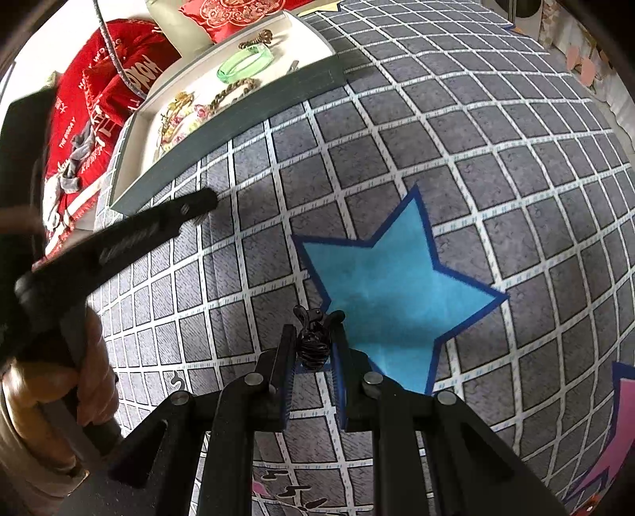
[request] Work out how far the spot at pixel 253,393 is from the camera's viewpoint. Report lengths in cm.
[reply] 6.8 cm
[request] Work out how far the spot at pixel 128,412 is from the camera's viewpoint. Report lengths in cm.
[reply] 20.4 cm
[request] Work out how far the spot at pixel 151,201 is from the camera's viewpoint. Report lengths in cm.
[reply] 22.9 cm
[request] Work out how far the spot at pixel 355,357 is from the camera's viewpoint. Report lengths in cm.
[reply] 8.9 cm
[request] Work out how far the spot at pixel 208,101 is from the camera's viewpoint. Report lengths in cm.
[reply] 22.3 cm
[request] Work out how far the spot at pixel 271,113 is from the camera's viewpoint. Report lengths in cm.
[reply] 18.1 cm
